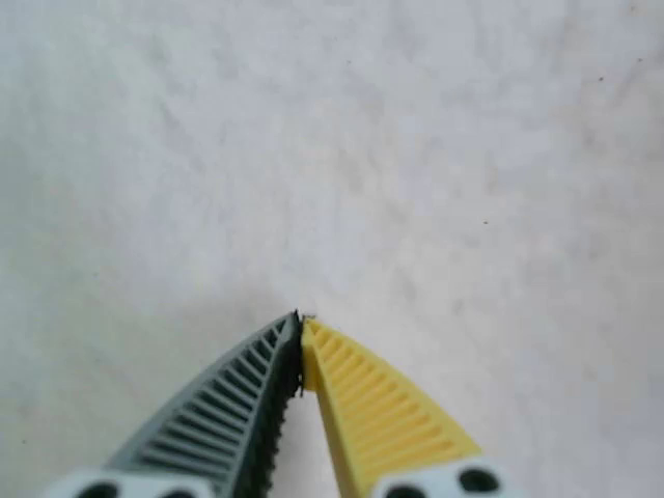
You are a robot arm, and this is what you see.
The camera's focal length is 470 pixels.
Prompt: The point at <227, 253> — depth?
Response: 0.141m

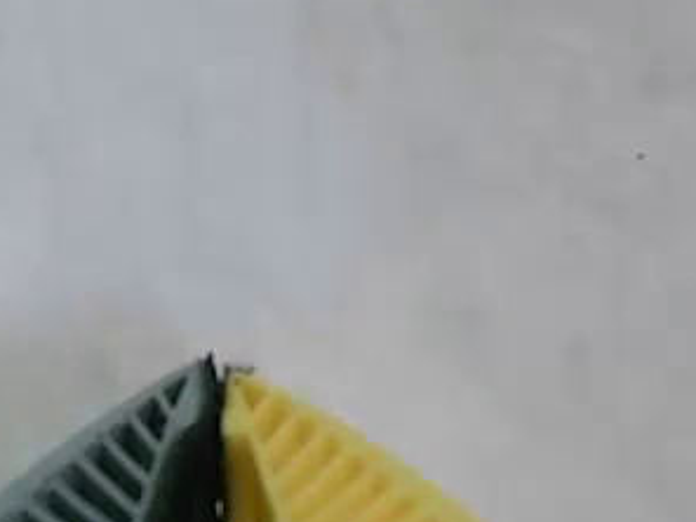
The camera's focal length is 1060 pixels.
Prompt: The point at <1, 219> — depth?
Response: 0.139m

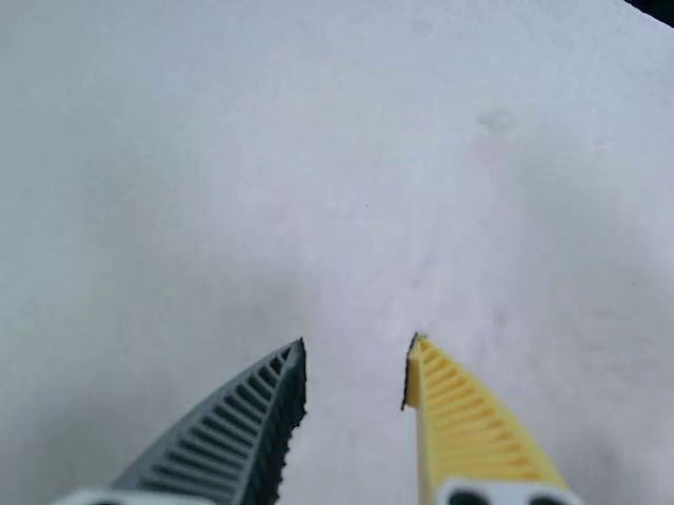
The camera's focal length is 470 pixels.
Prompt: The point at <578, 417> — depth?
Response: 0.205m

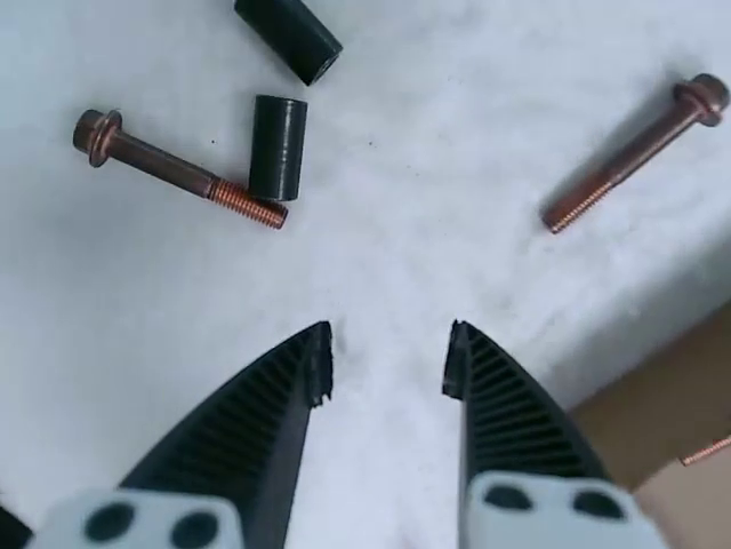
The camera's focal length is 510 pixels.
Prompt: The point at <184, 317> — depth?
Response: 0.203m

